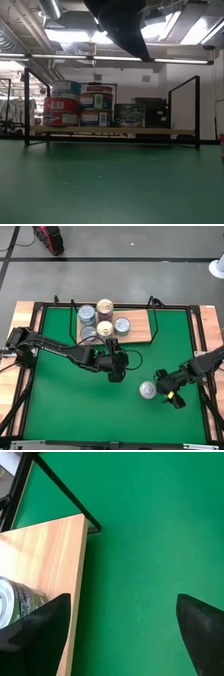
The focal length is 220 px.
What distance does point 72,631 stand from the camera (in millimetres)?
265

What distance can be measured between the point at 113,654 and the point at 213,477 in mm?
270

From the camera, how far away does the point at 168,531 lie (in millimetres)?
302

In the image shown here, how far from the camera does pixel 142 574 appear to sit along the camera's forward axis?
11.63 inches

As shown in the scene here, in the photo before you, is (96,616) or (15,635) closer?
(15,635)

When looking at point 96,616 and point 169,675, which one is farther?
point 96,616

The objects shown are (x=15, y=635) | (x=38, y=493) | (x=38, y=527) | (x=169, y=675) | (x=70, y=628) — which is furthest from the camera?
(x=38, y=493)

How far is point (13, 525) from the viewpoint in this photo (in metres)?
0.460

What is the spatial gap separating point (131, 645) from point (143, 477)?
0.257 metres

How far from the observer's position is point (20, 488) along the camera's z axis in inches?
19.19

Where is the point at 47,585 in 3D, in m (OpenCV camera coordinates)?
(-0.090, 0.030, 0.301)

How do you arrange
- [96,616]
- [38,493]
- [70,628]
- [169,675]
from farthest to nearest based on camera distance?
[38,493], [96,616], [70,628], [169,675]

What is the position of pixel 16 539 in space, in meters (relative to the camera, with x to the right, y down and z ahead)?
(-0.162, -0.041, 0.365)

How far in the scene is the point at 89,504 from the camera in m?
0.387

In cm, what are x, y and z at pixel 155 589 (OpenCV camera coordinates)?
(5.5, 3.2, 28.1)

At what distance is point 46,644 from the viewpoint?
3.00 inches

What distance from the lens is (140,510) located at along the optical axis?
1.100ft

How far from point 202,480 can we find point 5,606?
0.299 metres

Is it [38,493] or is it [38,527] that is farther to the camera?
[38,493]

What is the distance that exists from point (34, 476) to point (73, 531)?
0.264 metres

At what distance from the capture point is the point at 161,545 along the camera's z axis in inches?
11.78

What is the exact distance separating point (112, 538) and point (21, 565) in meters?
0.147

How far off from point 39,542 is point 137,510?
0.159 meters
